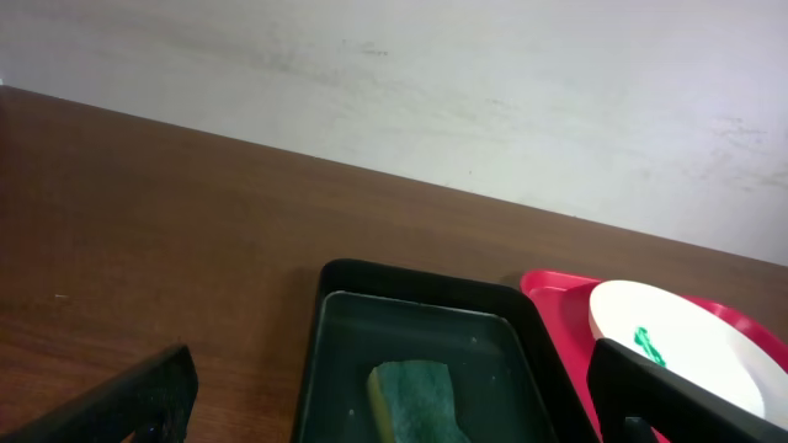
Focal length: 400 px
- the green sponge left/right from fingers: right: 1.0 centimeters
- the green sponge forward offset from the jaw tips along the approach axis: 12.0 centimeters
